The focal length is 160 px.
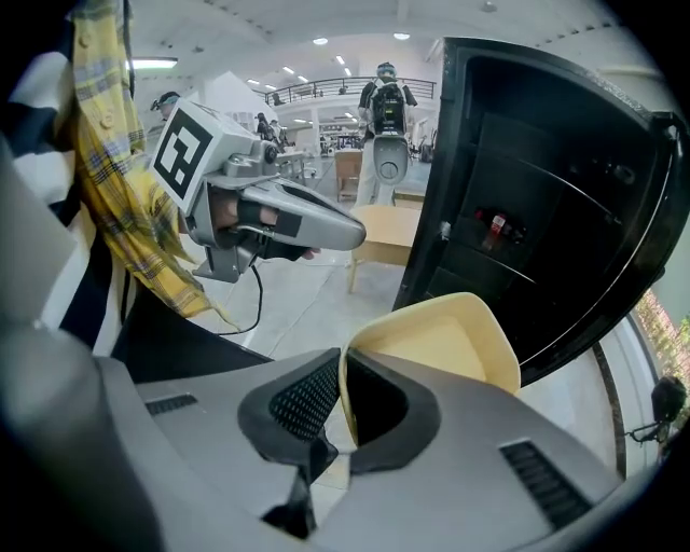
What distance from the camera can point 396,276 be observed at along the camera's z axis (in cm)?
110.0

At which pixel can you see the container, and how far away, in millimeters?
(431, 340), 134 millimeters

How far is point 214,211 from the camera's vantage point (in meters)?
0.095

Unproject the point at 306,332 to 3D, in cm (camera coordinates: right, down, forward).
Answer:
(-21.0, 30.4, 82.1)

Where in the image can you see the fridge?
[549,204]

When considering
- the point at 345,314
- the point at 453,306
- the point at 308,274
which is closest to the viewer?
the point at 453,306

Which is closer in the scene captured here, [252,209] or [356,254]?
[252,209]

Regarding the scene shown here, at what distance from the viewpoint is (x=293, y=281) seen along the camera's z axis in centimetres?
107.5

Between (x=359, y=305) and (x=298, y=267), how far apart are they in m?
0.546

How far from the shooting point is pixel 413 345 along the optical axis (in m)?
0.131

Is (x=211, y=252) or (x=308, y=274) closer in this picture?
(x=211, y=252)

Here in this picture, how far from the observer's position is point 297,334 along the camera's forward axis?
2.651 ft

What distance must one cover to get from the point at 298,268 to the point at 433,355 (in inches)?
44.74

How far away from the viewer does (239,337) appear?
0.775 m

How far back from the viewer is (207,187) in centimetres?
8.0

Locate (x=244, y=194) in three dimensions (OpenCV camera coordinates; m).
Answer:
(-0.072, -0.057, 0.097)

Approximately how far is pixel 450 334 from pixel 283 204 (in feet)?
0.606

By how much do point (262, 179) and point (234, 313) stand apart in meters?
1.051

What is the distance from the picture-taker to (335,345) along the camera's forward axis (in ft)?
2.558
